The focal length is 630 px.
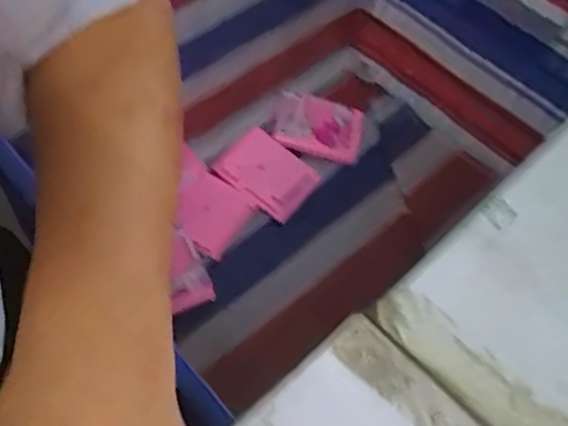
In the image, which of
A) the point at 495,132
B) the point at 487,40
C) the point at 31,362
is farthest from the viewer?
the point at 495,132

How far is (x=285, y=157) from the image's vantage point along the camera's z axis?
1169 millimetres

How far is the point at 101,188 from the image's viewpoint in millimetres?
246

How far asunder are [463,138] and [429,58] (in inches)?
6.58

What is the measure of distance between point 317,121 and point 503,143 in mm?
339

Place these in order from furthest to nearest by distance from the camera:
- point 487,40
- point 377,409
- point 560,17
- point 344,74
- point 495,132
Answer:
point 344,74 → point 495,132 → point 487,40 → point 560,17 → point 377,409

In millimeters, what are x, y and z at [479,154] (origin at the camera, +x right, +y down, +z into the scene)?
(369, -111, 1257)

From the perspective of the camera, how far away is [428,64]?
1.233 metres

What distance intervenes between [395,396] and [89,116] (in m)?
0.200

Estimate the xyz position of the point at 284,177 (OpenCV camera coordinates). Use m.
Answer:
(-0.001, -0.064, 1.160)

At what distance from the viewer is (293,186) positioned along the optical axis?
115.6cm

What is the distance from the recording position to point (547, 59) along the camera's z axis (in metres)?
1.018

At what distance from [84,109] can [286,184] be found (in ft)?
2.909

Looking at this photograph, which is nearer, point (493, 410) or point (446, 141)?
point (493, 410)

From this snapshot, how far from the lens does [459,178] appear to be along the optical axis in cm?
121.2

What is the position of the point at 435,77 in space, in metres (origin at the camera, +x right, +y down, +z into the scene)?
(0.281, -0.256, 1.234)

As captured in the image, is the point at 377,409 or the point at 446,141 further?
the point at 446,141

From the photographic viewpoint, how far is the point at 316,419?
0.311 meters

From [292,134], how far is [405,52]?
266 millimetres

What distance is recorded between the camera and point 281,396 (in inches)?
12.30

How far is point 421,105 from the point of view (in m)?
1.295

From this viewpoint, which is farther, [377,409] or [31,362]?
[377,409]

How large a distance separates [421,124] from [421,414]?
103.5cm
